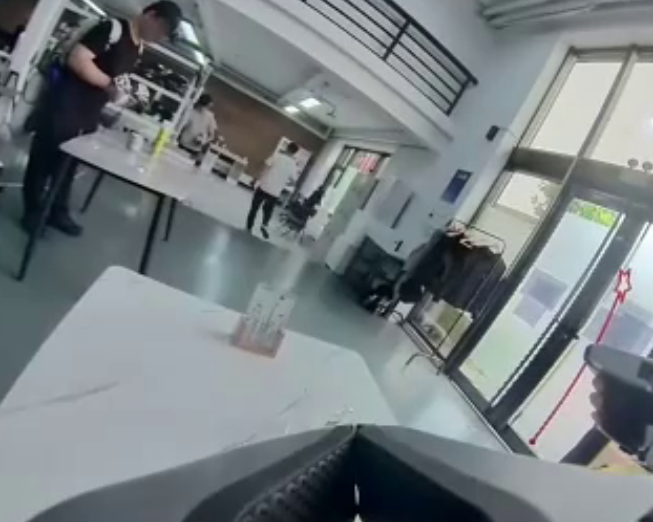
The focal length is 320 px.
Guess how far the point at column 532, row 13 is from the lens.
3.28 meters
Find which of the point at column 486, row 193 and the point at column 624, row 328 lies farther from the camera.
The point at column 486, row 193
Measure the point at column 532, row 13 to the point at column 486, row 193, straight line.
2.79 meters
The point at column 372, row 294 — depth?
3.87 meters
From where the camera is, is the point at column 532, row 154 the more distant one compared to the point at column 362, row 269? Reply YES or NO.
NO
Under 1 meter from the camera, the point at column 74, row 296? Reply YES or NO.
NO
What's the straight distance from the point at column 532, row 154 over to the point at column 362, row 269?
2.63 meters
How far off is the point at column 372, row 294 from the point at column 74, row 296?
3.08 meters
